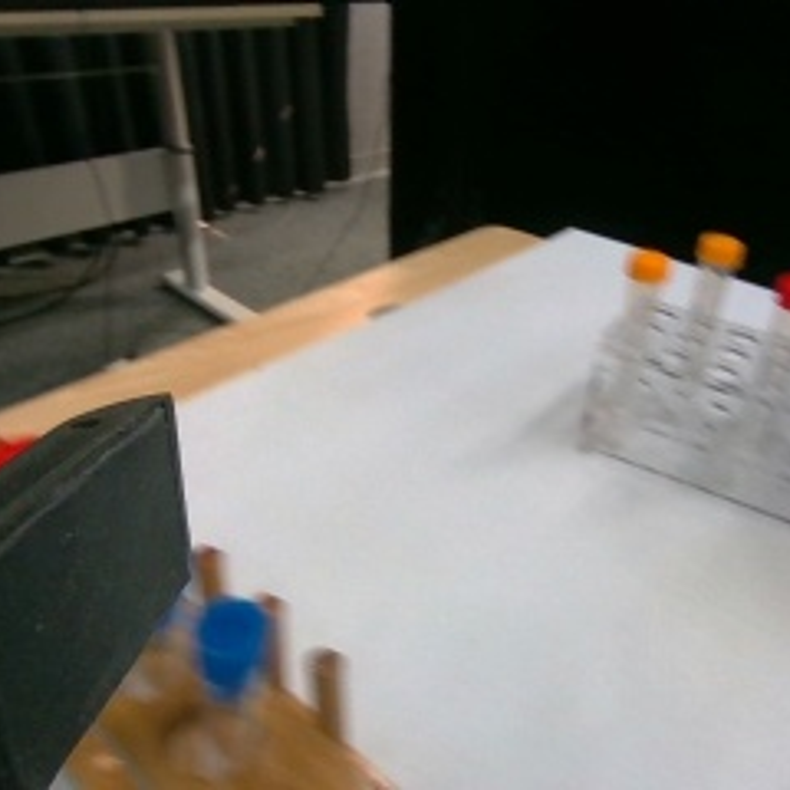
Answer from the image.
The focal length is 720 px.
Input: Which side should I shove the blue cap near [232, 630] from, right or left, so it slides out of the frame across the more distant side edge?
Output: left
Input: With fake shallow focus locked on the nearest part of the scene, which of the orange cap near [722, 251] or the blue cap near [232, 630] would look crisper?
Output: the blue cap
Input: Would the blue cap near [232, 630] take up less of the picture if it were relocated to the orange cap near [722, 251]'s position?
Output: yes
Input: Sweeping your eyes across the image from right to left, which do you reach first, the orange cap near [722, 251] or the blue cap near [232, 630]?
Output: the orange cap
